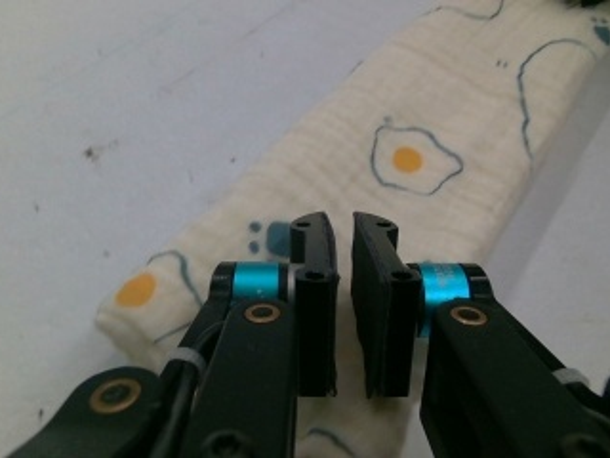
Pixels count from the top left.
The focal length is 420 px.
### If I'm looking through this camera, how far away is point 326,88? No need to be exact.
0.18 m

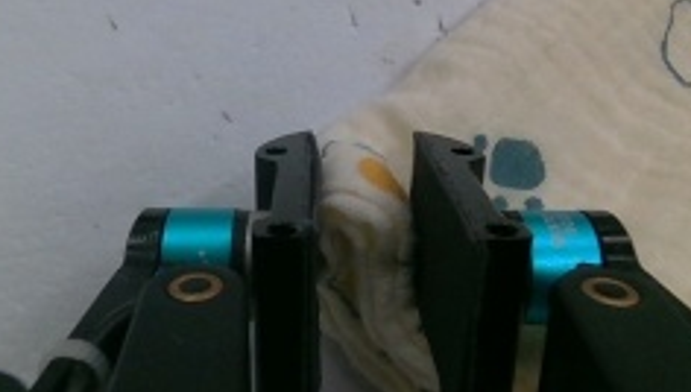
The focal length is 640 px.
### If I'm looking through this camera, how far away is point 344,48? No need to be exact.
0.14 m

